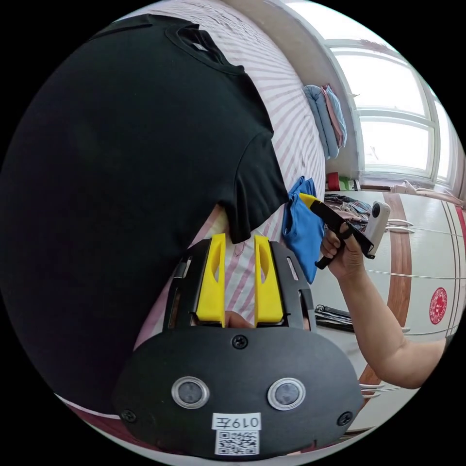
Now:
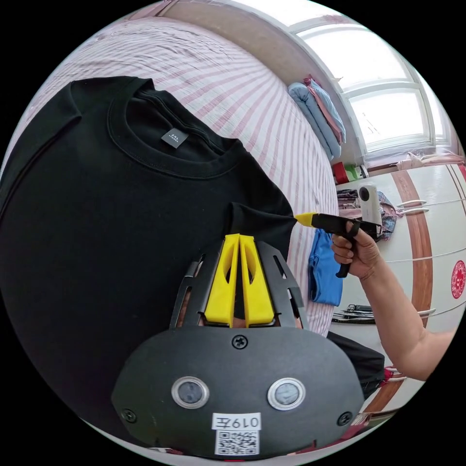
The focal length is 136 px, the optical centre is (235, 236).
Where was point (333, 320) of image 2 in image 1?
hidden
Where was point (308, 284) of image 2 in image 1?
[284, 218]
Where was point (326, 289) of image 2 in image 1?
[303, 243]
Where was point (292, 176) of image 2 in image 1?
[283, 122]
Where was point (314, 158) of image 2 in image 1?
[309, 137]
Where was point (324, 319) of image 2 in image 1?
hidden
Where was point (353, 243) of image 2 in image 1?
moved
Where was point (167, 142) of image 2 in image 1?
[195, 46]
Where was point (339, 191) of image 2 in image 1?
[328, 194]
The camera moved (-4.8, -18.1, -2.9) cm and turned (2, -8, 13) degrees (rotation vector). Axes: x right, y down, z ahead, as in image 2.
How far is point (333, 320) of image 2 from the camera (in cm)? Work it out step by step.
Match in image 1: hidden, so can't triangulate
Depth ~ 88.5 cm
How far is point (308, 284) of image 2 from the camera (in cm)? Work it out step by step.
Match in image 1: (284, 218)
Lens distortion: too large to triangulate
Depth ~ 30.6 cm
